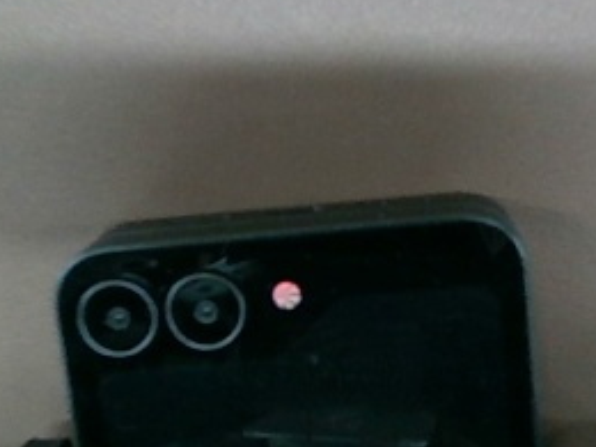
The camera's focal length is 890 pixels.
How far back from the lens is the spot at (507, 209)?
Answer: 13.8 centimeters.
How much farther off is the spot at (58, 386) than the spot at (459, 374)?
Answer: 2.4 centimeters.
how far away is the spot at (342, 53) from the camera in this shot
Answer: 13.2 centimeters.
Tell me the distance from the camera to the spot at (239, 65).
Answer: 13.4 centimeters.
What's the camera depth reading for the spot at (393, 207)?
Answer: 13.2 centimeters.
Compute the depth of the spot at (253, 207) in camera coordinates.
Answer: 14.1 centimeters.
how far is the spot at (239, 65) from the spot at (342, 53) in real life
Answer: 1.6 centimeters.
